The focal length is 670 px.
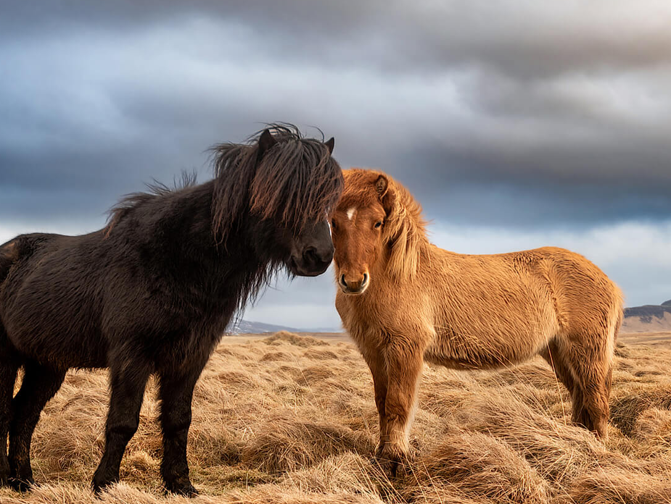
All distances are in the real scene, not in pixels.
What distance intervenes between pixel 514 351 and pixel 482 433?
79 cm

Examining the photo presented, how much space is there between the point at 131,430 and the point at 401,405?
1.97 metres

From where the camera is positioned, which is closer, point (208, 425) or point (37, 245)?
point (37, 245)

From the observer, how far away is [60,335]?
4.69 m

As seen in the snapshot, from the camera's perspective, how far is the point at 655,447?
584 centimetres

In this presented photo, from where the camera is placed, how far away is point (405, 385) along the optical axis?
510 centimetres

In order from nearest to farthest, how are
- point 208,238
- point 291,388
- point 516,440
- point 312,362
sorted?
point 208,238 → point 516,440 → point 291,388 → point 312,362

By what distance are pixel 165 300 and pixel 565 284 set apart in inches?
151

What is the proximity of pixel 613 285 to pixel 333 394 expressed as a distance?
4.29 meters

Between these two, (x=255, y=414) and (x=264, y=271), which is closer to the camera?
(x=264, y=271)

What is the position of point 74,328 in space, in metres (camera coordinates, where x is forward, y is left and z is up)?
(4.63, 1.84, -0.54)

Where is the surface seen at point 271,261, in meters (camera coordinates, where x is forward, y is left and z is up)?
(4.30, 0.42, -0.06)

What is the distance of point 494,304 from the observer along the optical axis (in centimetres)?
592

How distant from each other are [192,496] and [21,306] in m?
1.91

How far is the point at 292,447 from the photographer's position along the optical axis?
5.92m

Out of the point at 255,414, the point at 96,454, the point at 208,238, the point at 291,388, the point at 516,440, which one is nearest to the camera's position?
the point at 208,238

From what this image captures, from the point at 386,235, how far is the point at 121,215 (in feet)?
6.73

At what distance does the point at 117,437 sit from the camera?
432 cm

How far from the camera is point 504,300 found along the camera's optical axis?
5970mm

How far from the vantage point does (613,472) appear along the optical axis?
402 centimetres

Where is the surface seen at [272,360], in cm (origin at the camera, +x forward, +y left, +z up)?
(1530, 146, -249)

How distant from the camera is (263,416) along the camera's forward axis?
7.51 m

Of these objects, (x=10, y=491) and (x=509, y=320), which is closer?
(x=10, y=491)
